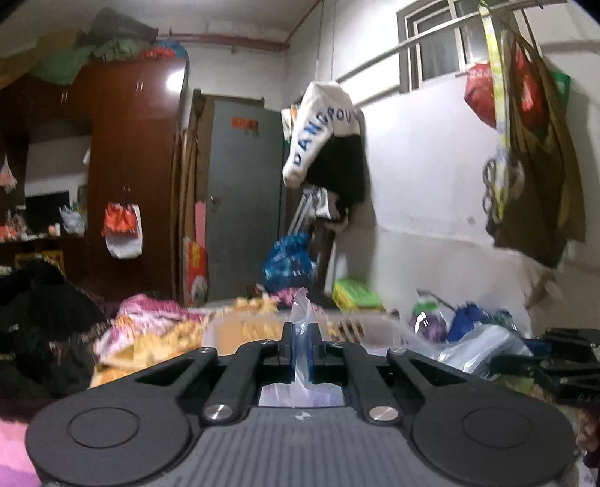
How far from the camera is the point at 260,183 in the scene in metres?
2.578

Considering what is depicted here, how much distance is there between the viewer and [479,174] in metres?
0.795

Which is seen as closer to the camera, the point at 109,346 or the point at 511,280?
the point at 511,280

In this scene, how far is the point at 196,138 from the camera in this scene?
238.1cm

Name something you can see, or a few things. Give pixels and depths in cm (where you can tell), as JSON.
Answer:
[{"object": "grey door", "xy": [244, 195], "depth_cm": 254.2}, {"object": "wall", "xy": [431, 156], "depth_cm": 99.4}, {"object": "bag", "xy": [302, 311]}]

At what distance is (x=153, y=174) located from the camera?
1929mm

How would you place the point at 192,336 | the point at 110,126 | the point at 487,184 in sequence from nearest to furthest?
the point at 487,184
the point at 192,336
the point at 110,126

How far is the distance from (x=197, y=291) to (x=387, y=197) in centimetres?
185.7

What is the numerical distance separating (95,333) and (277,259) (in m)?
1.140

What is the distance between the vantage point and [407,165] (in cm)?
112.5

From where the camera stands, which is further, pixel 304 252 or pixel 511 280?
pixel 304 252

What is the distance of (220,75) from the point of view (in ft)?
7.642

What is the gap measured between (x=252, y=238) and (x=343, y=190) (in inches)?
58.62

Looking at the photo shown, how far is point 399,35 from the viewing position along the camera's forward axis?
3.345ft

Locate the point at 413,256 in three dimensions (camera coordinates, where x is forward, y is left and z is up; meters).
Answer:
(1.122, -0.473, 0.045)

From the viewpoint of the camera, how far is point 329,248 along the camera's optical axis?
5.734 feet

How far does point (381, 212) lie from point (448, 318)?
24.39 inches

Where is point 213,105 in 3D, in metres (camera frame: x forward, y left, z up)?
(2.244, 0.834, 1.524)
